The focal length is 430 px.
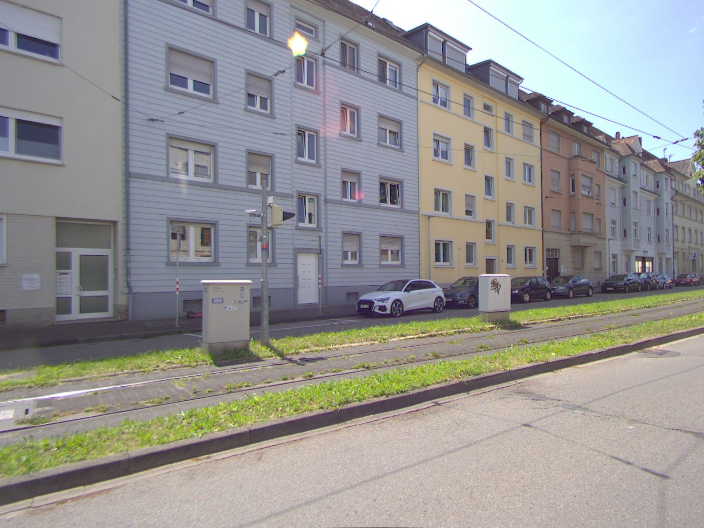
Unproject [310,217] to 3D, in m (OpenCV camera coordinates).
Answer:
(-2.03, -2.24, 21.79)

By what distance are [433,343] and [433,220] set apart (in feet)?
54.3

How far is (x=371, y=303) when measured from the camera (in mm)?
16276

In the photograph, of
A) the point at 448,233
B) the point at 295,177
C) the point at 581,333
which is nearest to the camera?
the point at 581,333

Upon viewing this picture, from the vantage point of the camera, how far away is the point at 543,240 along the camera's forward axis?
33677 millimetres

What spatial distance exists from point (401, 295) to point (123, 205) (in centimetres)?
1016

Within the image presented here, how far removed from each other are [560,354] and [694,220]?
7846 centimetres

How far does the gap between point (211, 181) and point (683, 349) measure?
15.6 metres

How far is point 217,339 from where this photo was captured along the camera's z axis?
8.48 metres

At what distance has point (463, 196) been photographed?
27388 mm

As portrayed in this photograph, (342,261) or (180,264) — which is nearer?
(180,264)

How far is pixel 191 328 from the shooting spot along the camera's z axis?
547 inches

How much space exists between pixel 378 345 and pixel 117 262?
33.5ft

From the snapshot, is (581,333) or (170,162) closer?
(581,333)

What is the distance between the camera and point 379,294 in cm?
1639

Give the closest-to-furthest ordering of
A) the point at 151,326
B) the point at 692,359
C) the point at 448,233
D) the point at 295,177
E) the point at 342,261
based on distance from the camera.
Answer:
the point at 692,359 < the point at 151,326 < the point at 295,177 < the point at 342,261 < the point at 448,233

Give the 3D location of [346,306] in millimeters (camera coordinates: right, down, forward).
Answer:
(-219, 1825, 19178)

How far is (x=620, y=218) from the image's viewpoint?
44.2 m

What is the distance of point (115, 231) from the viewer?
15.0 metres

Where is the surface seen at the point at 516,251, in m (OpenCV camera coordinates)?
(12.07, -0.90, 31.02)

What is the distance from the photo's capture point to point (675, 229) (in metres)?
58.6

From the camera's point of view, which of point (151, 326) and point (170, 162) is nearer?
point (151, 326)

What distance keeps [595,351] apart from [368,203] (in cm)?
1533
